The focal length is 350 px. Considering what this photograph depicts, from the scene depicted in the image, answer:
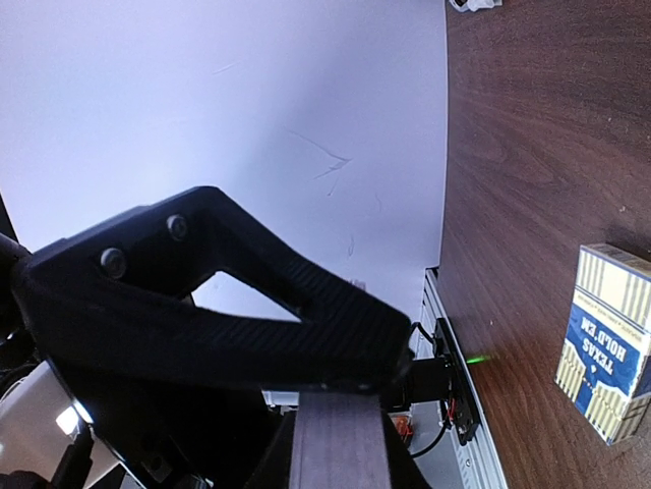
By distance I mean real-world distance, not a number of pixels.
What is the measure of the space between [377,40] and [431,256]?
0.371 meters

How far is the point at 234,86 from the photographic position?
1.539 feet

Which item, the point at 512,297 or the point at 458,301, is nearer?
the point at 512,297

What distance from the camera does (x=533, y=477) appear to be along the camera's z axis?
0.209 m

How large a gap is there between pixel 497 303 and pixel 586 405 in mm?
180

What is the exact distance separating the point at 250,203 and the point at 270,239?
0.490 m

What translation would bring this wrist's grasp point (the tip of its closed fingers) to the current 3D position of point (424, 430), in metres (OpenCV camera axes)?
(0.191, 0.331, 0.527)

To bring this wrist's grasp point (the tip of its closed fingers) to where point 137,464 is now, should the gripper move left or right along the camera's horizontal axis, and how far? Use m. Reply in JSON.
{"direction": "left", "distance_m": 0.060}

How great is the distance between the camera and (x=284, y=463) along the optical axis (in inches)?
2.54

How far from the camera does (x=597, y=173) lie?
0.516 feet

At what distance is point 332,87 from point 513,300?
37.2 cm

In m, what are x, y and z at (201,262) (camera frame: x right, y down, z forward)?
(-0.036, 0.006, 0.092)

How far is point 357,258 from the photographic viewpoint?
1.988 feet

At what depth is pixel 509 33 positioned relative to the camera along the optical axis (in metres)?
0.228

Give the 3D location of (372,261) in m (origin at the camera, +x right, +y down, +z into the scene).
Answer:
(0.074, 0.034, 0.608)

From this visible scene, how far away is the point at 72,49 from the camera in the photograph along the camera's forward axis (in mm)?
416

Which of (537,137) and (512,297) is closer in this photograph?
(537,137)

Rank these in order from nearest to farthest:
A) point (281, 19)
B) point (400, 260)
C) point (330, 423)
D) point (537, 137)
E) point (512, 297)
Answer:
point (330, 423) < point (537, 137) < point (512, 297) < point (281, 19) < point (400, 260)

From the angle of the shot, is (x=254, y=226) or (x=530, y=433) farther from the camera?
(x=530, y=433)

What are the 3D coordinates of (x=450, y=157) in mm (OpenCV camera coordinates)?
(162, -114, 441)

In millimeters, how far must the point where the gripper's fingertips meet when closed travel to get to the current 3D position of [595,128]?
203

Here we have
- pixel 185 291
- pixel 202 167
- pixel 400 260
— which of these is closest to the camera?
pixel 185 291

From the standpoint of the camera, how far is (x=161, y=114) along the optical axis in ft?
1.592

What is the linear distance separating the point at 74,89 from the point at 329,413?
665 mm

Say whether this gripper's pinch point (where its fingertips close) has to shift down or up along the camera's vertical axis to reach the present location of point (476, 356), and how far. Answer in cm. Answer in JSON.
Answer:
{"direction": "down", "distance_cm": 8.2}

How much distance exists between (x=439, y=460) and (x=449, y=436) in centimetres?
8.7

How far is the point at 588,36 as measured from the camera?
0.137m
